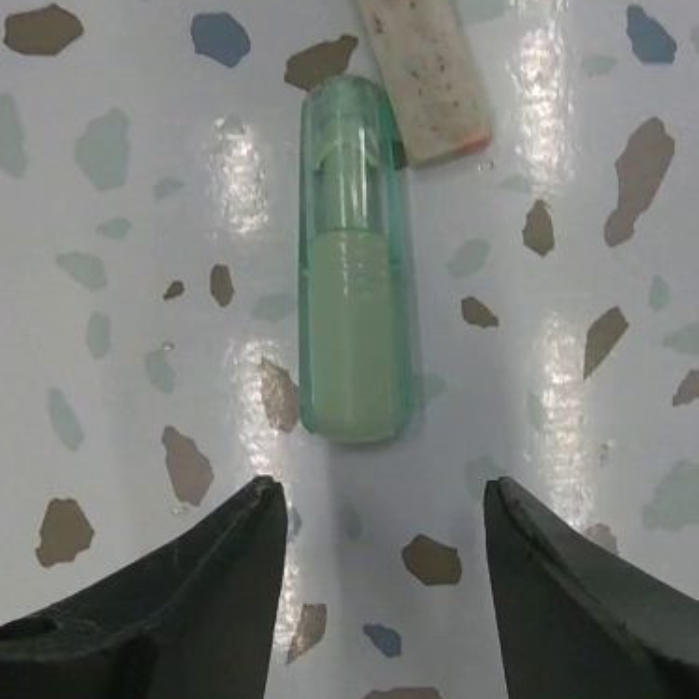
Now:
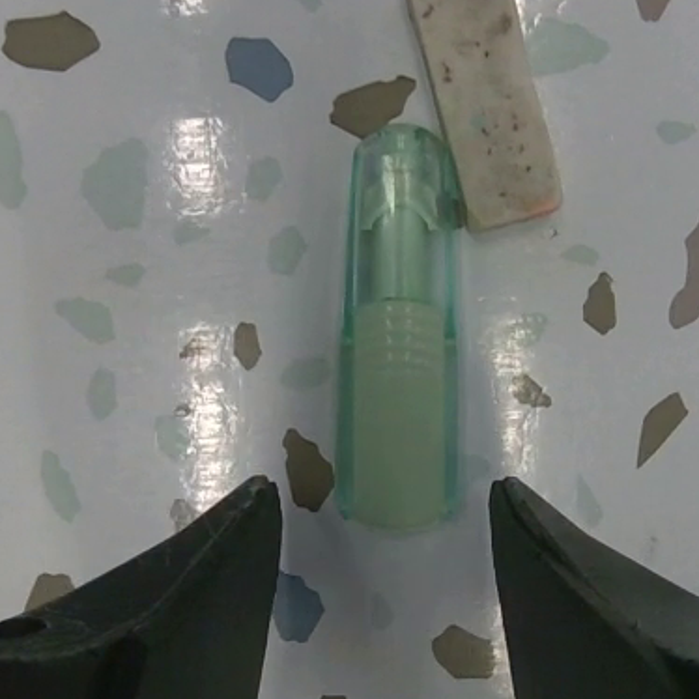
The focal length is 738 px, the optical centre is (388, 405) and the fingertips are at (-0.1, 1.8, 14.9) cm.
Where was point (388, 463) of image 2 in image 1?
[344, 378]
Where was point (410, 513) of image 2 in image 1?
[368, 425]
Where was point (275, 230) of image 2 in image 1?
[241, 180]
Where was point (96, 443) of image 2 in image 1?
[95, 380]
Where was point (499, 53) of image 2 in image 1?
[424, 3]
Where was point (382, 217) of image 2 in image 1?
[327, 157]
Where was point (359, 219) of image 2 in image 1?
[309, 162]
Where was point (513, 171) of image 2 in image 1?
[442, 107]
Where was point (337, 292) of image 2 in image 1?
[296, 230]
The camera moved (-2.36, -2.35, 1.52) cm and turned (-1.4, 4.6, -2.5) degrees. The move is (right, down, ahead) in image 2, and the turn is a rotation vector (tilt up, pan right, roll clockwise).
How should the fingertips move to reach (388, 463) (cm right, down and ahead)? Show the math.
In image 1: (344, 378)
Lens distortion: small
Without the rotation = (344, 378) rotated by (1.4, -4.6, 2.5) degrees = (286, 356)
Parallax in y = 356 - 463 = -107 px
Pixels from centre = 356 - 405 = -49 px
Depth = (focal length × move down - pixels from centre × move ahead) / parallax = (738 × (-2.35) - (-49) × 1.52) / (-107) = (-1734.3 - (-74.48)) / (-107) = -1659.82 / (-107) = 15.5 cm
Right of the camera = (x - centre x) × depth / focal length = (388 - 388) × 15.5 / 738 = 0.0 cm
Down from the camera = (y - centre y) × depth / focal length = (463 - 405) × 15.5 / 738 = 1.2 cm
From the fingertips = (right, down, depth) - fingertips = (0.0, 1.2, 15.5) - (-0.1, 1.8, 14.9) = (0.1, -0.6, 0.6) cm
Between the fingers? maybe
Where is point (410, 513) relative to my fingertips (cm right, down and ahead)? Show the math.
In image 1: (368, 425)
Lens distortion: small
Without the rotation = (368, 425) rotated by (1.4, -4.6, 2.5) degrees = (308, 405)
Parallax in y = 405 - 513 = -108 px
Pixels from centre = 405 - 405 = 0 px
Depth = (focal length × move down - pixels from centre × move ahead) / parallax = (738 × (-2.35) - 0 × 1.52) / (-108) = (-1734.3 - 0) / (-108) = -1734.3 / (-108) = 16.1 cm
Right of the camera = (x - centre x) × depth / focal length = (410 - 388) × 16.1 / 738 = 0.5 cm
Down from the camera = (y - centre y) × depth / focal length = (513 - 405) × 16.1 / 738 = 2.4 cm
From the fingertips = (right, down, depth) - fingertips = (0.5, 2.4, 16.1) - (-0.1, 1.8, 14.9) = (0.6, 0.6, 1.2) cm
Between the fingers? maybe
